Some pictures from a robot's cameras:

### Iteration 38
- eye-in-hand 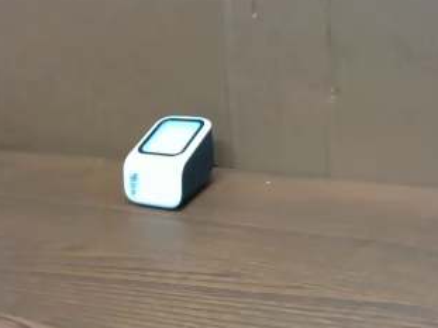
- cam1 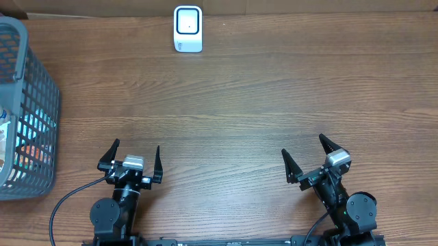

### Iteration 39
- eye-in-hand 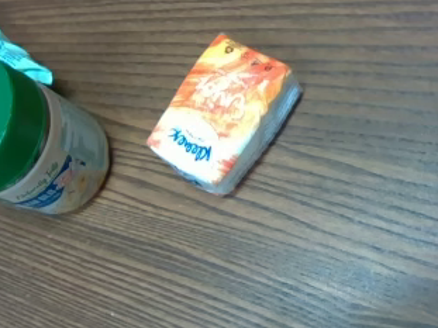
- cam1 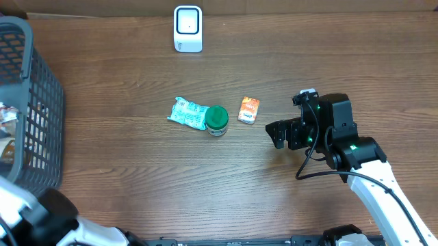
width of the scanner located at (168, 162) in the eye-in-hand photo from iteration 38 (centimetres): 12.4
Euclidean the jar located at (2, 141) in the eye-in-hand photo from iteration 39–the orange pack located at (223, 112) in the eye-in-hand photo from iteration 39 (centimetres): 10.4
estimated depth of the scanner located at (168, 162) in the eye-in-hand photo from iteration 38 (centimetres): 57.5
